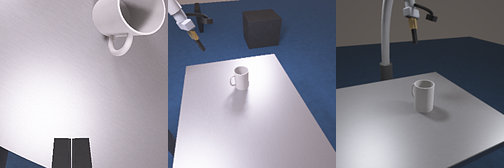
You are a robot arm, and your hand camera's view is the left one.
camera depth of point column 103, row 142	406 millimetres
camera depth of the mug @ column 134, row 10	336 millimetres
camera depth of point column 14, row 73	328 millimetres
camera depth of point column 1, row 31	307 millimetres
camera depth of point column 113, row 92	386 millimetres
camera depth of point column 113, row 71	376 millimetres
